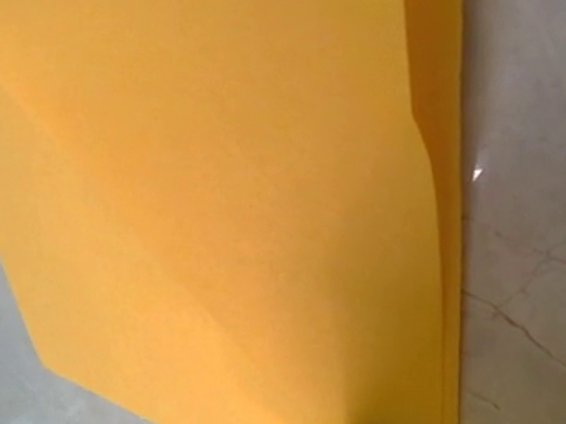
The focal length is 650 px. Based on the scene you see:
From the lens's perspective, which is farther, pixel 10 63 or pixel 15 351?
pixel 15 351

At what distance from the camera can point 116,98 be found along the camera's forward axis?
8.6cm

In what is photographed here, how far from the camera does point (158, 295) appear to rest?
0.102 meters

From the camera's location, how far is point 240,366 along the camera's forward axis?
0.096 meters

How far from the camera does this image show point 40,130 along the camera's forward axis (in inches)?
3.99

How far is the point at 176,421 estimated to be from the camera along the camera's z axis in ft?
0.392

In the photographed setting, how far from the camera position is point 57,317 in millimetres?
129

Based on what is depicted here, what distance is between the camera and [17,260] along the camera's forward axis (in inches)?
5.03

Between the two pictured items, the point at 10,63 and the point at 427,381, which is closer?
the point at 427,381

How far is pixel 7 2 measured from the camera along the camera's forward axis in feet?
0.298

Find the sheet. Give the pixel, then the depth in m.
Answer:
(209, 131), 0.078 m

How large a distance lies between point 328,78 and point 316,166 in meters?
0.010

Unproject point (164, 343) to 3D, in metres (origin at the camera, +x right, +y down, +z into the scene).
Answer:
(-0.019, 0.021, 0.108)

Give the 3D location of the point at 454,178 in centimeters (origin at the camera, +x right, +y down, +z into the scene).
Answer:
(1.6, -0.3, 6.1)

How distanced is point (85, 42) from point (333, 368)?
0.051 m

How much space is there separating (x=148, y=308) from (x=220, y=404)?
0.019 metres

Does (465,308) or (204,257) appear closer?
(465,308)

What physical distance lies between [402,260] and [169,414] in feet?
0.227
